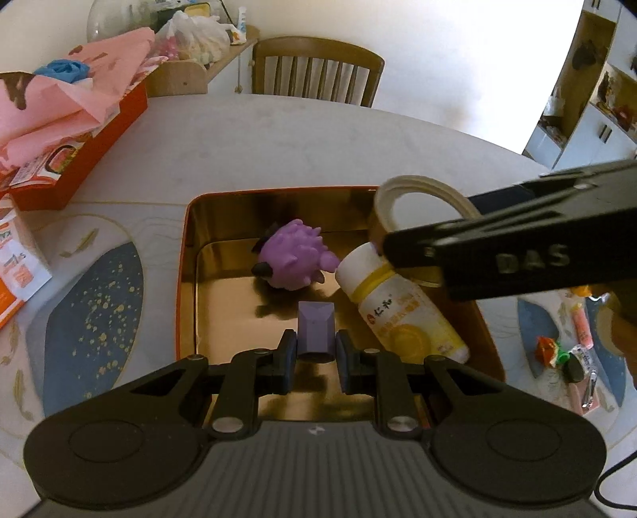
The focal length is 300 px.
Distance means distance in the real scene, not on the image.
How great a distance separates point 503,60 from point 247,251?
4.328 ft

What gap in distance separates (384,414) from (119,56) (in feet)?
1.571

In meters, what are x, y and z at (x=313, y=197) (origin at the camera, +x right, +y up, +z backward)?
(-0.001, 0.053, -0.230)

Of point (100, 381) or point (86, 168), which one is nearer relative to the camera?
point (100, 381)

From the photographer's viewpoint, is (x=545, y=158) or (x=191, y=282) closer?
(x=191, y=282)

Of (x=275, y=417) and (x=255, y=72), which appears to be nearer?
(x=275, y=417)

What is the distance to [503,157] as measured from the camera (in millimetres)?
480

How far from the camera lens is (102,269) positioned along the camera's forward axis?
0.738ft

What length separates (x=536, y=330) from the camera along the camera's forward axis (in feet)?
0.807

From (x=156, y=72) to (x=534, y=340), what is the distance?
71.5cm

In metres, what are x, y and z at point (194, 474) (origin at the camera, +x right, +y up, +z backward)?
(-0.023, -0.040, -0.043)

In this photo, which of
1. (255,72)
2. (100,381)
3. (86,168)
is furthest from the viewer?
(255,72)

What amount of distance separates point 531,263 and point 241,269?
0.217m

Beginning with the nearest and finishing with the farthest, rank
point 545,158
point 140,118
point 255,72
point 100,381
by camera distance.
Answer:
point 100,381 < point 140,118 < point 255,72 < point 545,158

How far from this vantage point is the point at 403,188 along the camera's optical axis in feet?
0.589

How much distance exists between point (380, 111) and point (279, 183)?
0.304 meters

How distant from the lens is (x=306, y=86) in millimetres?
968

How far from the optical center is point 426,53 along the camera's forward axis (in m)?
0.874

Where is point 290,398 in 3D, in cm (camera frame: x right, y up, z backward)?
(-1.7, -9.1, -18.7)

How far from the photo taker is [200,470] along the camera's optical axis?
44mm

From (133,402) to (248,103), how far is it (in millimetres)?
509

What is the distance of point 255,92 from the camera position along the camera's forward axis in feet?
3.080

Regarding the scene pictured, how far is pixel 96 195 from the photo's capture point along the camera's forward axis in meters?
0.281
